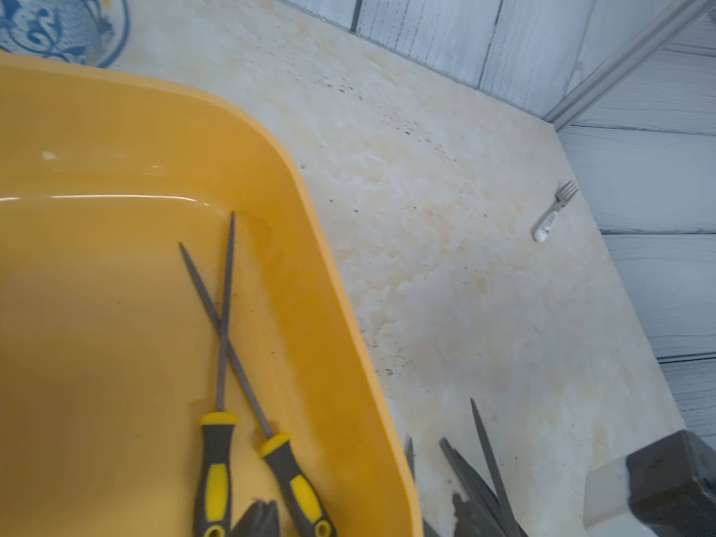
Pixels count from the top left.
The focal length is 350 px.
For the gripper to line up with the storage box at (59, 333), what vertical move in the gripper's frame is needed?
up 0.7 cm
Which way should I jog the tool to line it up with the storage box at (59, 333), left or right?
left
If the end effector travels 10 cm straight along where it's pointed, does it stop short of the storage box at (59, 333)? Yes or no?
no
